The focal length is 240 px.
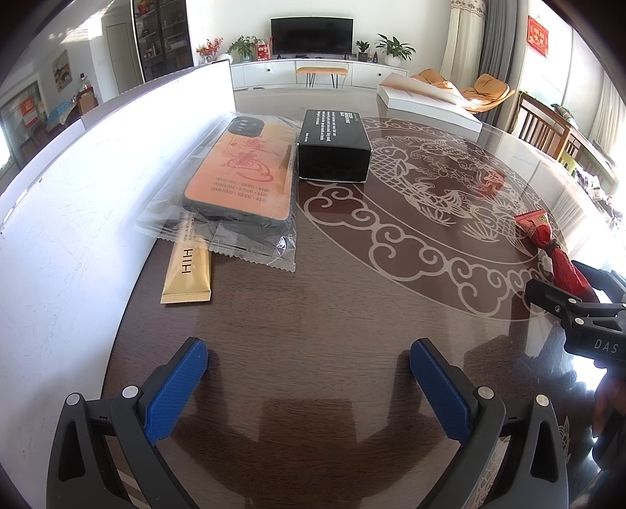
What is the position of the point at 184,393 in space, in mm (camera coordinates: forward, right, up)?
(80, -50, -49)

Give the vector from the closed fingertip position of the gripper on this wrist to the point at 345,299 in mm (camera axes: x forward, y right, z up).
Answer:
(0, 21, 20)

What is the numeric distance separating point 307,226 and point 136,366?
142mm

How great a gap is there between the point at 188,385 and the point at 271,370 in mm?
41

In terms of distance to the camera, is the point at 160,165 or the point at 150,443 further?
the point at 160,165

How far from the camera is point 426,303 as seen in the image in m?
0.13

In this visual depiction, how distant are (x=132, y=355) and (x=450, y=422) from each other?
160 mm

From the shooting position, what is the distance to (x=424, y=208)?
6.97 inches

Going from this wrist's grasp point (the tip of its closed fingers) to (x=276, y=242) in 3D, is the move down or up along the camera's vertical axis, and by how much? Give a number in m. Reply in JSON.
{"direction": "up", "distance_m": 0.052}

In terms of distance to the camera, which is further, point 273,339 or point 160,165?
point 160,165

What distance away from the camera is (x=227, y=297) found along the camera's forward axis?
132 millimetres

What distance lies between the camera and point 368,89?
6.656ft

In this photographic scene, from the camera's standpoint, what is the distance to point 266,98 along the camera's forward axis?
1.217ft

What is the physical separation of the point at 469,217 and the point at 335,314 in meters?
0.15

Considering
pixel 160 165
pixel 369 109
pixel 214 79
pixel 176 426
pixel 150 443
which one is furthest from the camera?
pixel 369 109

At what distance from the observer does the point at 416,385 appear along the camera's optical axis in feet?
0.34

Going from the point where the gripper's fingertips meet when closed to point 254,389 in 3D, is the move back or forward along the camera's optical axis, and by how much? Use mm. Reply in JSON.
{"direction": "back", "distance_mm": 27}

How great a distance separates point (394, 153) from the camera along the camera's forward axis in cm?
23.2

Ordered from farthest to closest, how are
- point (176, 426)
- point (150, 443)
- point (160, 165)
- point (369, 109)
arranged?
point (369, 109)
point (160, 165)
point (176, 426)
point (150, 443)

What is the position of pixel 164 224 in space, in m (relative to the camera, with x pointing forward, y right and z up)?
(0.122, -0.083, 0.028)

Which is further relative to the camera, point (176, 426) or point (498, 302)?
point (498, 302)

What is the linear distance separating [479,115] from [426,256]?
262.3 cm

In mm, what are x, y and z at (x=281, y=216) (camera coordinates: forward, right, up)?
(149, -16, 35)

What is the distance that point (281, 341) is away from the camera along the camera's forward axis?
11.8cm

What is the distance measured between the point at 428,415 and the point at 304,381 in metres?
0.07

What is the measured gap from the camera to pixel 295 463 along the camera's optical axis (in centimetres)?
8.3

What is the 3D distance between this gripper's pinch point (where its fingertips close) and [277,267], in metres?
0.04
